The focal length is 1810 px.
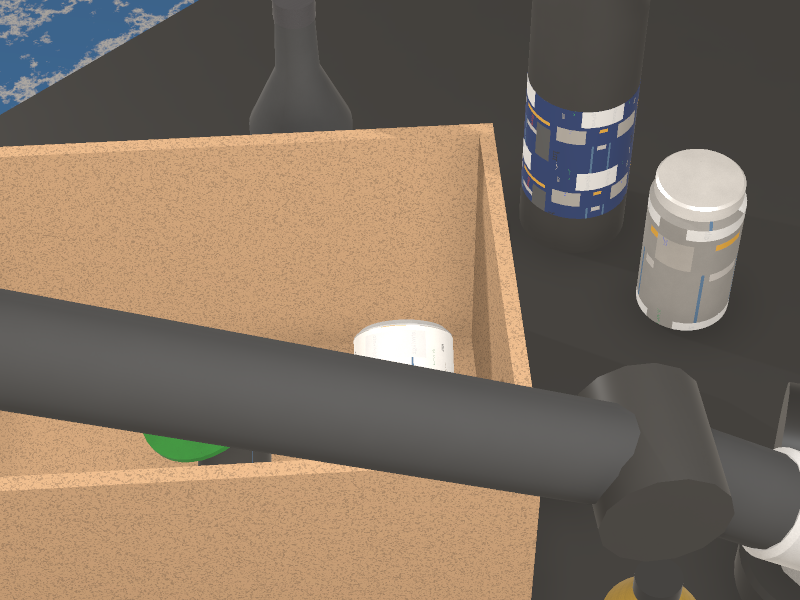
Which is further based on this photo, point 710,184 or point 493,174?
point 710,184

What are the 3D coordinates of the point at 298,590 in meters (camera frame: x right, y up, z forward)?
(-0.065, -0.187, 1.163)

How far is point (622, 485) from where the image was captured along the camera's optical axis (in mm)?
777

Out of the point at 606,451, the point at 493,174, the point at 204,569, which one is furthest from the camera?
the point at 493,174

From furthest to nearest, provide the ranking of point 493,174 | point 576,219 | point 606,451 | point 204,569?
point 576,219, point 493,174, point 204,569, point 606,451

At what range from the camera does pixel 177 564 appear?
44.60 inches

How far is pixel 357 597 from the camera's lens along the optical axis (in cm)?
117.4

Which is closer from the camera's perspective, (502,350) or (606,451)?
(606,451)

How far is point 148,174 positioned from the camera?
1.28m

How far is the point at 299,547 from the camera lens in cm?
112.8

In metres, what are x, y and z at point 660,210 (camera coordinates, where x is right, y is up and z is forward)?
(0.196, 0.067, 1.363)

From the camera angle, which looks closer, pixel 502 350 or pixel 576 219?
pixel 502 350

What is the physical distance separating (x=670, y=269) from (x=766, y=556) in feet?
1.88

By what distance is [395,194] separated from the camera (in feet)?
4.30

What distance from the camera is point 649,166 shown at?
156.9 cm

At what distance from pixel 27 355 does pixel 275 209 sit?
643 millimetres

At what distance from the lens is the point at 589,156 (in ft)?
4.66

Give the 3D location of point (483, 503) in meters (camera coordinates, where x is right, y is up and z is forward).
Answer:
(0.051, -0.124, 1.107)

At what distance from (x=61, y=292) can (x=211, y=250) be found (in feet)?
0.40

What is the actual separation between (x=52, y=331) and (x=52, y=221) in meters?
0.64

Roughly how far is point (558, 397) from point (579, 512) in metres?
0.55

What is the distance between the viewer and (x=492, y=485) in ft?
2.53

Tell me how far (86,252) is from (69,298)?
0.172 feet
